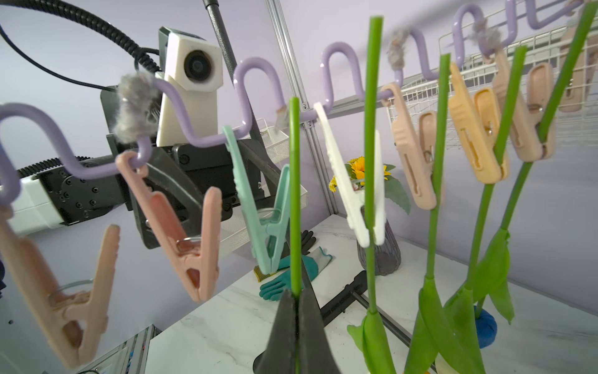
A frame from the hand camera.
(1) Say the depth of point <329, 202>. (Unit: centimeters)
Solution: about 88.5 cm
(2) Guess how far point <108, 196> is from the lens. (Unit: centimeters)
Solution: about 21.0 cm
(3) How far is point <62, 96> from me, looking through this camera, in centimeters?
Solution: about 50.1 cm
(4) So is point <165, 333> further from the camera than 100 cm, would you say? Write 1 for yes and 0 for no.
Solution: 0
